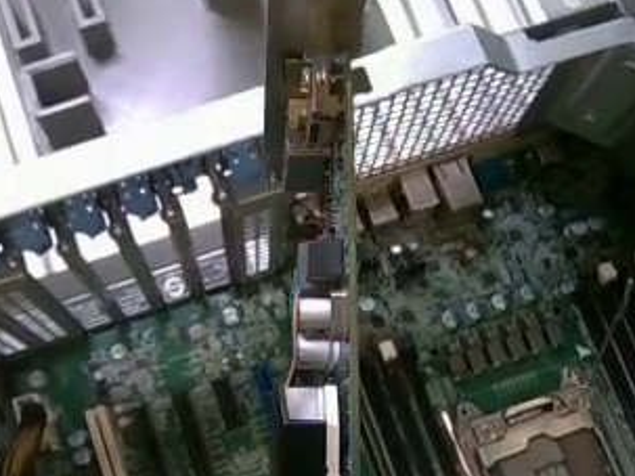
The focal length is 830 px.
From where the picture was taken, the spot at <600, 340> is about 0.414 m away.
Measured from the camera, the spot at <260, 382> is 0.392 m away.
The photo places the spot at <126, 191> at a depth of 0.292 m.
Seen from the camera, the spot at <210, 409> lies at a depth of 0.391 m.
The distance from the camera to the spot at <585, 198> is 0.440 m.
